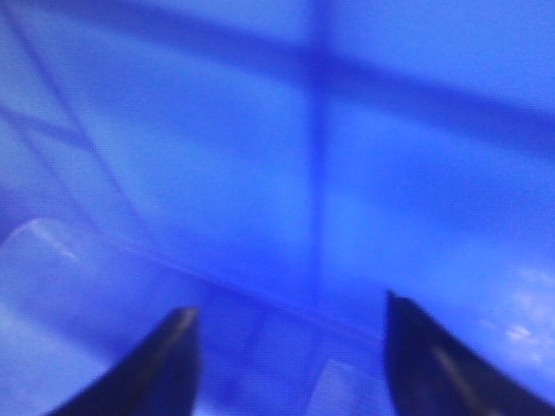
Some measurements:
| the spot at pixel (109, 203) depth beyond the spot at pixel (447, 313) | 3.4 centimetres |
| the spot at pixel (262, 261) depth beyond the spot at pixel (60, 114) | 2.7 centimetres |
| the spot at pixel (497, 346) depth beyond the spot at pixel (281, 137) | 4.0 centimetres |
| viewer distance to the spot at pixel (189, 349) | 10.3 centimetres |
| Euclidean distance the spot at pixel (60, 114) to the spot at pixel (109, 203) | 4.5 centimetres |
